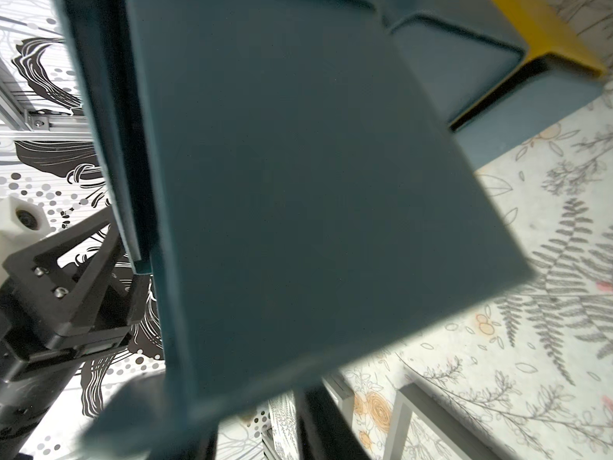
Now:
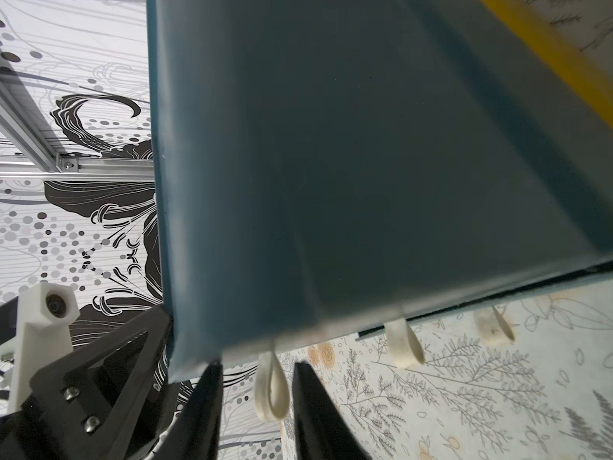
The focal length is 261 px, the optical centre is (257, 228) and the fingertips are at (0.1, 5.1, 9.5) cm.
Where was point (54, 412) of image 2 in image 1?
[26, 284]
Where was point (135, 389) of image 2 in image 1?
[102, 266]
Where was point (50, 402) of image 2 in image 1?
[22, 276]
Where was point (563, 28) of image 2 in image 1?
out of view
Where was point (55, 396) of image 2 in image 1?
[26, 272]
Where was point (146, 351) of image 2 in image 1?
[108, 239]
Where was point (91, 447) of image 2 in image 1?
[61, 307]
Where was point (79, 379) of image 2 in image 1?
[50, 262]
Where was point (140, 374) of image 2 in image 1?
[103, 254]
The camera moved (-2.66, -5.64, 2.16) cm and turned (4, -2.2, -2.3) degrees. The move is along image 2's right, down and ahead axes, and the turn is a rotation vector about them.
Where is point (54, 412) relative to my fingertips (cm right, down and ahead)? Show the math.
In image 1: (26, 284)
Lens distortion: small
Without the rotation = (26, 284) rotated by (-4, 2.2, 2.3) degrees = (37, 292)
Shift in y = 292 - 412 = -120 px
Pixels from centre = 292 - 228 = 64 px
Depth = (focal length * move down - pixels from centre * move ahead) / shift = (261 * (-5.64) - 64 * 2.16) / (-120) = (-1472.04 - 138.24) / (-120) = -1610.28 / (-120) = 13.4 cm
Right of the camera: about -10.5 cm
Down from the camera: about 8.9 cm
Offset = (right, down, depth) - fingertips = (-10.5, 8.9, 13.4) - (0.1, 5.1, 9.5) = (-10.6, 3.8, 3.9) cm
Is that point where the fingertips would close? no
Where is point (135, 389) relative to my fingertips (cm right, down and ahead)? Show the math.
In image 1: (102, 266)
Lens distortion: small
Without the rotation = (102, 266) rotated by (-4, 2.2, 2.3) degrees = (112, 278)
Shift in y = 278 - 389 = -111 px
Pixels from centre = 278 - 228 = 50 px
Depth = (focal length * move down - pixels from centre * move ahead) / shift = (261 * (-5.64) - 50 * 2.16) / (-111) = (-1472.04 - 108) / (-111) = -1580.04 / (-111) = 14.2 cm
Right of the camera: about -6.6 cm
Down from the camera: about 8.2 cm
Offset = (right, down, depth) - fingertips = (-6.6, 8.2, 14.2) - (0.1, 5.1, 9.5) = (-6.7, 3.1, 4.7) cm
Is that point where the fingertips would close? no
